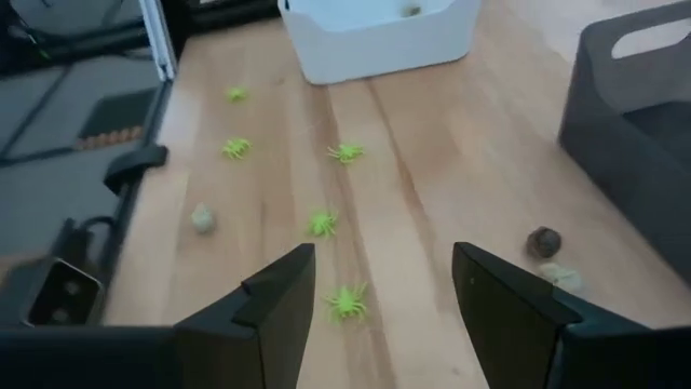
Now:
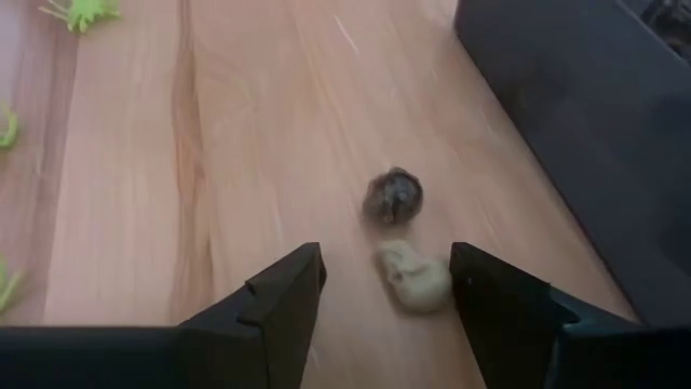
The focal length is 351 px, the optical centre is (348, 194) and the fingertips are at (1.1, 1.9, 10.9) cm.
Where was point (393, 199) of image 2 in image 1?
[544, 243]
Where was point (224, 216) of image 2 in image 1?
[449, 254]
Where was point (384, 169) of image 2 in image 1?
[536, 227]
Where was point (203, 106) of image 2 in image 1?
[421, 197]
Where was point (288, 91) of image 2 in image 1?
[466, 186]
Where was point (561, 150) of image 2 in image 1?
[648, 215]
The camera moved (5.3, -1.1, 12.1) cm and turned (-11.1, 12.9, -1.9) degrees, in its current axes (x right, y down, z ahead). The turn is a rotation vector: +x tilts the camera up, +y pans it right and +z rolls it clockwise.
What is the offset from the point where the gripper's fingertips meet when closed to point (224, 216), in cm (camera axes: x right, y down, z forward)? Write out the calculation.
Same point in image 1: (449, 254)
Lens distortion: small
Without the rotation = (449, 254) rotated by (11.1, -12.9, 1.9) degrees = (365, 186)
Parallax in x = 365 - 224 = 141 px
Pixels from centre = 365 - 348 = 17 px
Depth = (focal length × move right - pixels from centre × move ahead) / parallax = (351 × 5.3 - 17 × 12.1) / 141 = (1860.3 - 205.7) / 141 = 1654.6 / 141 = 11.7 cm
Right of the camera = (x - centre x) × depth / focal length = (224 - 348) × 11.7 / 351 = -4.1 cm
Down from the camera = (y - centre y) × depth / focal length = (216 - 194) × 11.7 / 351 = 0.7 cm
Offset = (right, down, depth) - fingertips = (-4.1, 0.7, 11.7) - (1.1, 1.9, 10.9) = (-5.2, -1.2, 0.8) cm
Between the fingers? no
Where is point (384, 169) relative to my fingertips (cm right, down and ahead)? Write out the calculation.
Same point in image 1: (536, 227)
Lens distortion: small
Without the rotation = (536, 227) rotated by (11.1, -12.9, 1.9) degrees = (444, 163)
Parallax in x = 444 - 384 = 60 px
Pixels from centre = 444 - 348 = 96 px
Depth = (focal length × move right - pixels from centre × move ahead) / parallax = (351 × 5.3 - 96 × 12.1) / 60 = (1860.3 - 1161.6) / 60 = 698.7 / 60 = 11.6 cm
Right of the camera = (x - centre x) × depth / focal length = (384 - 348) × 11.6 / 351 = 1.2 cm
Down from the camera = (y - centre y) × depth / focal length = (169 - 194) × 11.6 / 351 = -0.8 cm
Offset = (right, down, depth) - fingertips = (1.2, -0.8, 11.6) - (1.1, 1.9, 10.9) = (0.1, -2.7, 0.7) cm
Between the fingers? no
